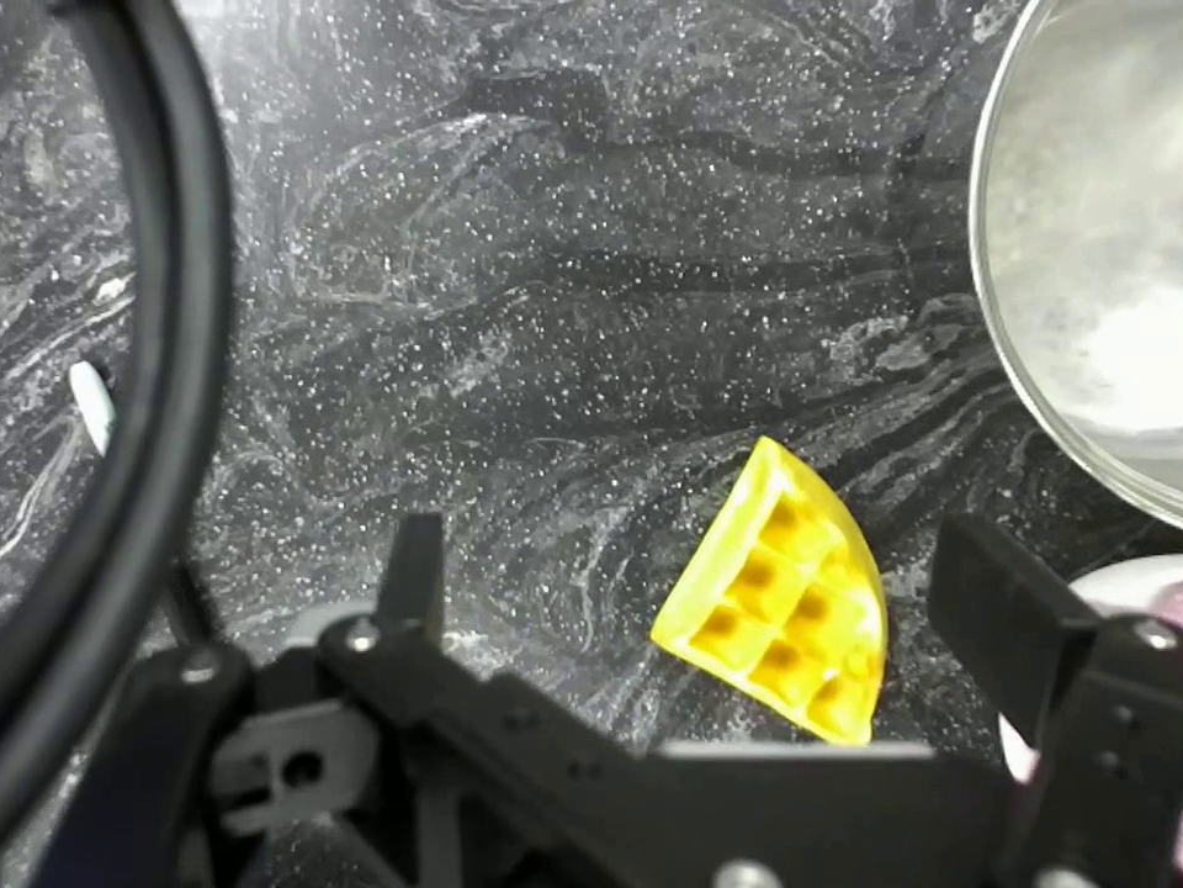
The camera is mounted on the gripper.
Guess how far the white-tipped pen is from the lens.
about 13.6in
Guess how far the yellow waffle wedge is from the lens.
about 12.0in
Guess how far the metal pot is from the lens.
about 11.7in
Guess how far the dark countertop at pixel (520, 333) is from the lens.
about 13.1in
